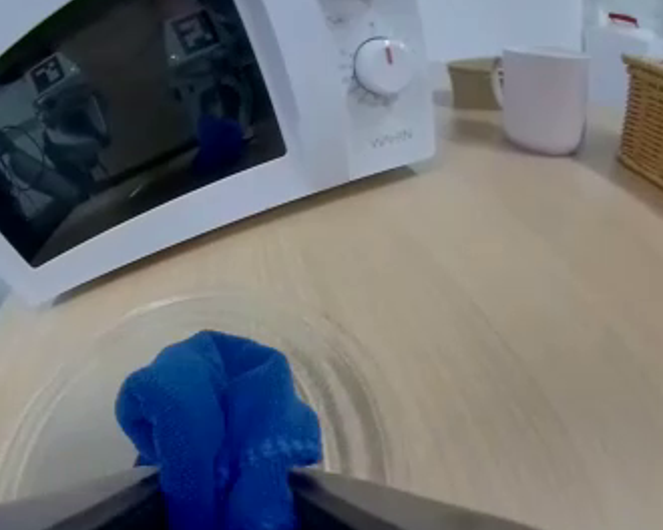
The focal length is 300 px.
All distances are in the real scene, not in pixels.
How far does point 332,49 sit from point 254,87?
6.0 centimetres

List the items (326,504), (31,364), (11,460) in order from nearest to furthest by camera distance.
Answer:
(326,504)
(11,460)
(31,364)

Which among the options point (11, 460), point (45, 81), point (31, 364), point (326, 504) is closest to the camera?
point (326, 504)

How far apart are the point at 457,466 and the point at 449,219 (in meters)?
0.170

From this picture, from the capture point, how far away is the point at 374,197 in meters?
0.276

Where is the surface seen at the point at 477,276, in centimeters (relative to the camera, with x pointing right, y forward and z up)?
(8.6, 18.7, -0.5)

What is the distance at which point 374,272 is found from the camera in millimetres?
202

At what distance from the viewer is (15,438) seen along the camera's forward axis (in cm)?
11.7

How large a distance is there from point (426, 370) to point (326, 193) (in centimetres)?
19.9

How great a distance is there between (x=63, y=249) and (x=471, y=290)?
327 millimetres

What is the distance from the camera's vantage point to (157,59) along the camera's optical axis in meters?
0.173

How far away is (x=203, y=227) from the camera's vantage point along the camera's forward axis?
0.253 metres

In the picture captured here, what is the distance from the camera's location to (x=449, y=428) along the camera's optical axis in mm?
120

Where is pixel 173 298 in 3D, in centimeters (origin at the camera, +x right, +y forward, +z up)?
(-12.1, 21.4, -2.3)

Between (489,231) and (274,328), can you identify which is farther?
(489,231)

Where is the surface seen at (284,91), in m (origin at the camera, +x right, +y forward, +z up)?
(-0.027, 0.215, 0.127)

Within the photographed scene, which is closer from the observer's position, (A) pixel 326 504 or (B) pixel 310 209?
(A) pixel 326 504

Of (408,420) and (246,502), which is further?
(408,420)

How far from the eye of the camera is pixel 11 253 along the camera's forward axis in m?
0.191

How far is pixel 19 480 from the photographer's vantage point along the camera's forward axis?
0.305 ft

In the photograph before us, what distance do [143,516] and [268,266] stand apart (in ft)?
0.604

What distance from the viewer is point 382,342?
0.159 meters

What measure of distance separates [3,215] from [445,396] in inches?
14.11
